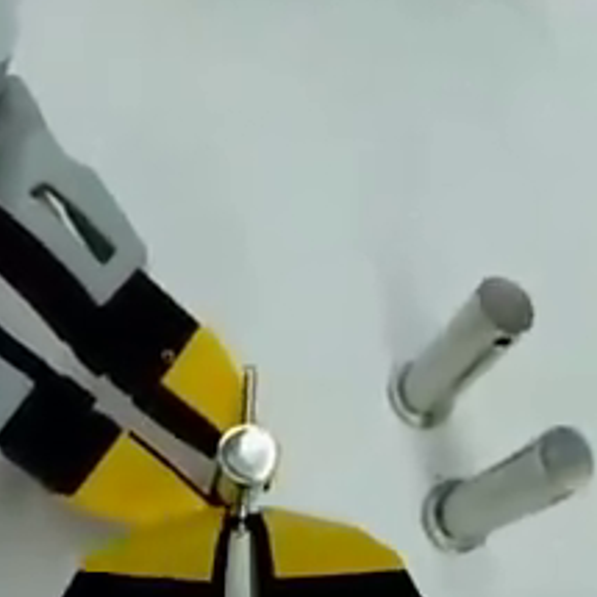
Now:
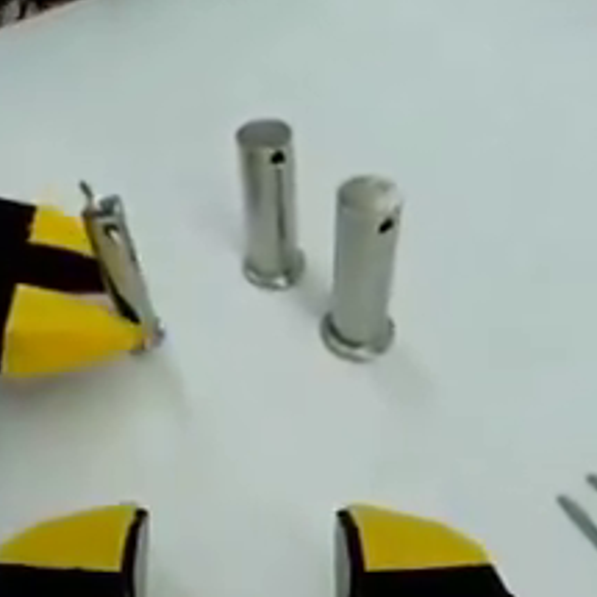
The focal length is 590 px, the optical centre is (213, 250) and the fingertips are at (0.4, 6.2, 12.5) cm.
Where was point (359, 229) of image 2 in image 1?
[530, 477]
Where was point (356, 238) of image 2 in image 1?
[521, 480]
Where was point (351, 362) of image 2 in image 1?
[434, 546]
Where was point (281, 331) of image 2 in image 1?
[393, 475]
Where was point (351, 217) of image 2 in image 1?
[532, 462]
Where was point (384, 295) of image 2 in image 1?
[501, 524]
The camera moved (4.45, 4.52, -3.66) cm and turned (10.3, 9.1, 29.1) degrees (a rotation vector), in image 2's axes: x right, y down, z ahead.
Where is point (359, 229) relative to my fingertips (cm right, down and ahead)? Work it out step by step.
Match in image 1: (530, 477)
Lens distortion: noticeable, but triangulation still works here
Corrected for the turn = (530, 477) rotated by (-10.3, -9.1, -29.1) degrees = (528, 416)
Shift in y = 416 - 229 = 187 px
Pixels from centre = 416 - 250 = 166 px
Depth = (focal length * move down - pixels from centre * move ahead) / shift = (590 * 4.52 - 166 * (-3.66)) / 187 = (2666.8 - (-607.56)) / 187 = 3274.36 / 187 = 17.5 cm
Right of the camera = (x - centre x) * depth / focal length = (359 - 213) * 17.5 / 590 = 4.3 cm
Down from the camera = (y - centre y) * depth / focal length = (229 - 250) * 17.5 / 590 = -0.6 cm
From the fingertips = (right, down, depth) - fingertips = (4.3, -0.6, 17.5) - (0.4, 6.2, 12.5) = (3.9, -6.8, 5.0) cm
Between the fingers? no
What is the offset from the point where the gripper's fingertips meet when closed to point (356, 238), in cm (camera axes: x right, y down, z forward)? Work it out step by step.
Match in image 1: (521, 480)
Lens distortion: noticeable, but triangulation still works here
Corrected for the turn = (521, 480) rotated by (-10.3, -9.1, -29.1) degrees = (523, 423)
Shift in y = 423 - 238 = 185 px
Pixels from centre = 423 - 250 = 173 px
Depth = (focal length * move down - pixels from centre * move ahead) / shift = (590 * 4.52 - 173 * (-3.66)) / 185 = (2666.8 - (-633.18)) / 185 = 3299.98 / 185 = 17.8 cm
Right of the camera = (x - centre x) * depth / focal length = (356 - 213) * 17.8 / 590 = 4.3 cm
Down from the camera = (y - centre y) * depth / focal length = (238 - 250) * 17.8 / 590 = -0.4 cm
From the fingertips = (right, down, depth) - fingertips = (4.3, -0.4, 17.8) - (0.4, 6.2, 12.5) = (3.9, -6.6, 5.3) cm
Between the fingers? no
